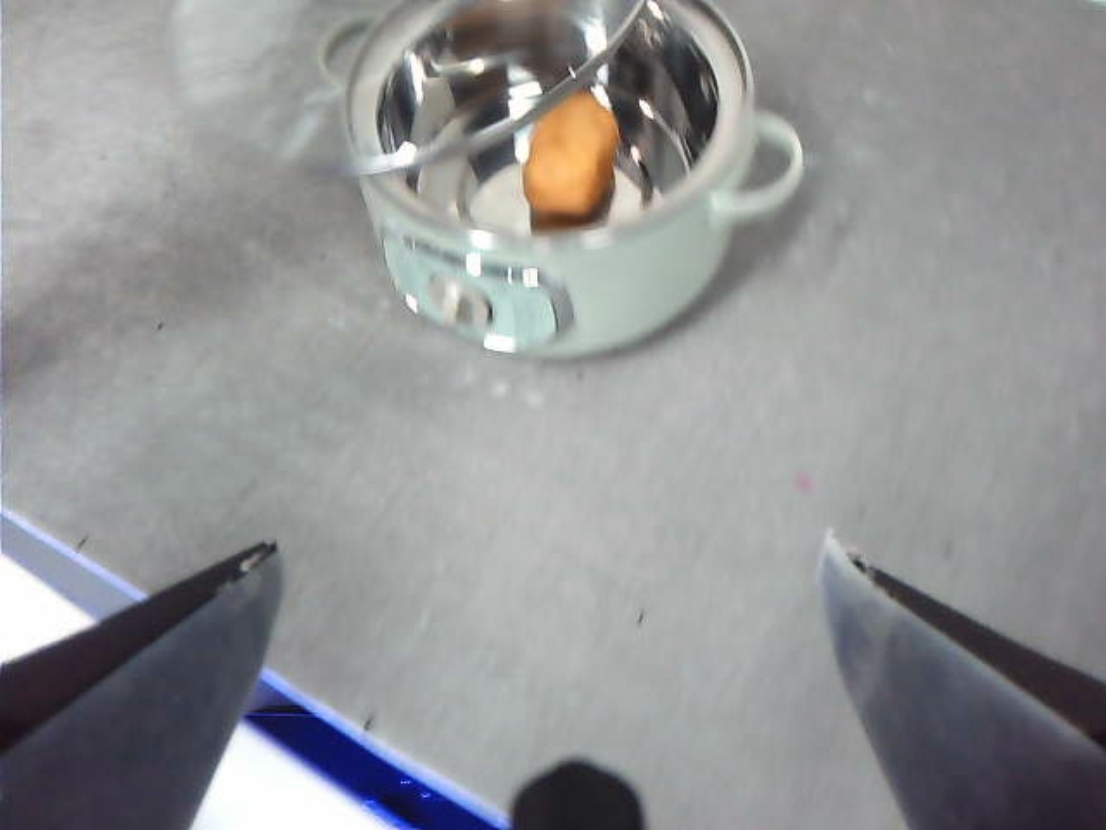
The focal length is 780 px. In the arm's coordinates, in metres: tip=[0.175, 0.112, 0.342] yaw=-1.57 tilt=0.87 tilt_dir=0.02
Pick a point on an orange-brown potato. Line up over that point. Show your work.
Orange-brown potato: pixel (574, 142)
Going straight down, the gripper lands at: (574, 751)
Gap right in the image ~ -0.001 m
Gap up in the image ~ 0.334 m
Image right, in the arm's axes = (cos(yaw), sin(yaw)) = (cos(-1.57), sin(-1.57)) = (0.001, -1.000)
Image up, in the arm's axes = (-sin(yaw), cos(yaw)) = (1.000, 0.001)
Move = gap right * image right + gap up * image up = -0.001 * (0.001, -1.000) + 0.334 * (1.000, 0.001) = (0.334, 0.001) m
New position = tip + move = (0.175, 0.112) + (0.334, 0.001) = (0.509, 0.113) m
Length of the move = sqrt(0.334**2 + 0.001**2) = 0.334 m
Lined up before moving (within 0.02 m)? 0.334 >= 0.02, so no
